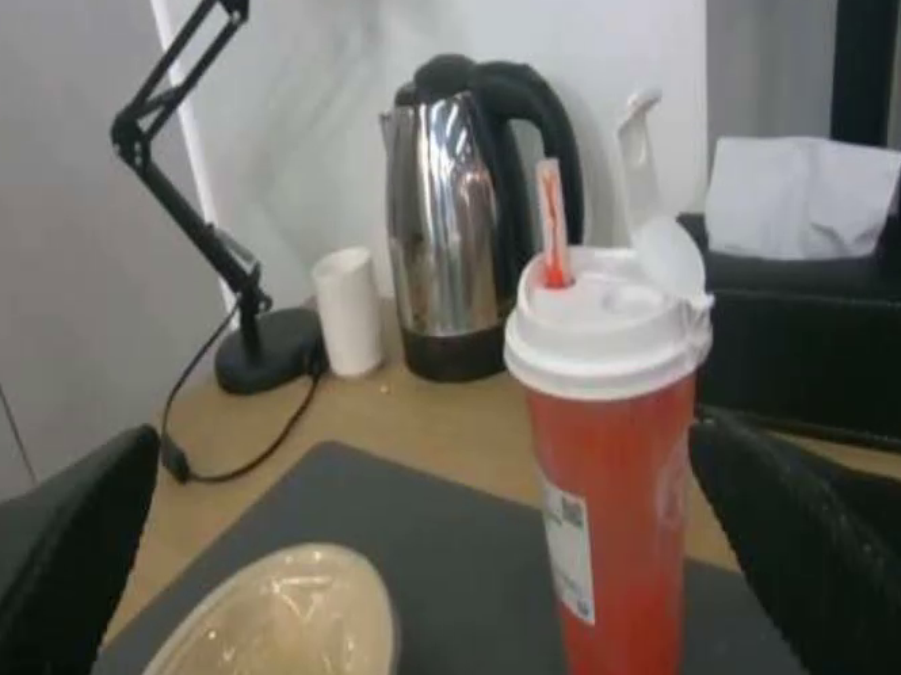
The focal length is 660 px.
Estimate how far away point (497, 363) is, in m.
0.692
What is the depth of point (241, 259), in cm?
82.1
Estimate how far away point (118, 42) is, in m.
1.055
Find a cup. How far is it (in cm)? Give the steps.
Location: (347, 296)
Edges: (320, 319), (380, 306)
Apparent size = sqrt((380 - 320)^2 + (319 - 306)^2) = 61 px
Actual size ≈ 6.7 cm
Depth = focal length * actual size / apparent size = 660 * 6.7 / 61 = 72.5 cm
